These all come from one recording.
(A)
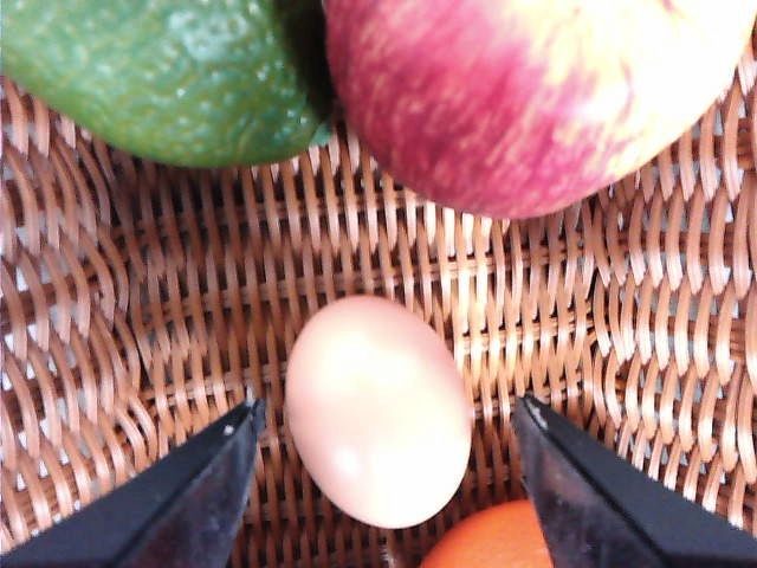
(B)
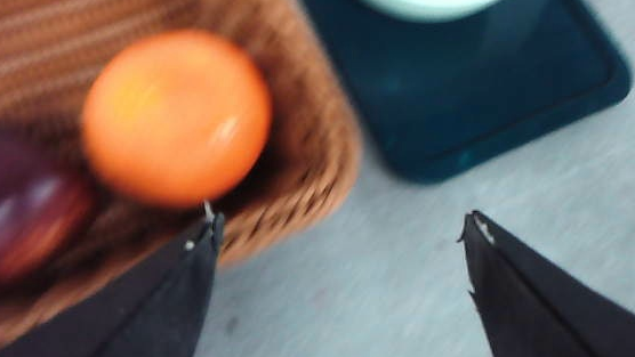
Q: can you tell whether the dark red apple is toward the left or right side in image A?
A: Right.
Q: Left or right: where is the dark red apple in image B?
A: Left.
